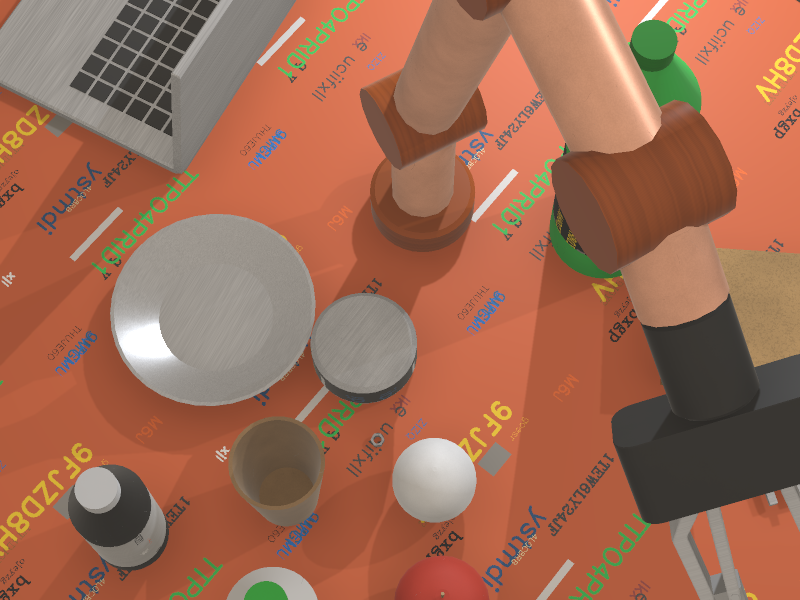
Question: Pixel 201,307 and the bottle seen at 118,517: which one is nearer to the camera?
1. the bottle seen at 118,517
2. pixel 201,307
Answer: 1.

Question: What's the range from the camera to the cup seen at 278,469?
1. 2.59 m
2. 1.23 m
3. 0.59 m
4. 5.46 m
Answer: 2.

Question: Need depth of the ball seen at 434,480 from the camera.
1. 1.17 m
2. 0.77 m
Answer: 1.

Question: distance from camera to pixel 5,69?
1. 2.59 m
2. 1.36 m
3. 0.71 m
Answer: 2.

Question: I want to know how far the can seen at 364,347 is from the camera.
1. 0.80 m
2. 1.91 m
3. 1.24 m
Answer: 3.

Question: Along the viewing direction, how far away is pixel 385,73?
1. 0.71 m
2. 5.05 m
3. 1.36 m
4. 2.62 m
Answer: 3.

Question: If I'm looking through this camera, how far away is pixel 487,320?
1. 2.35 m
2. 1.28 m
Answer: 2.

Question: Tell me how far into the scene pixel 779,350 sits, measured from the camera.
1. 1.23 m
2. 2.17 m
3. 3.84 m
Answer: 1.

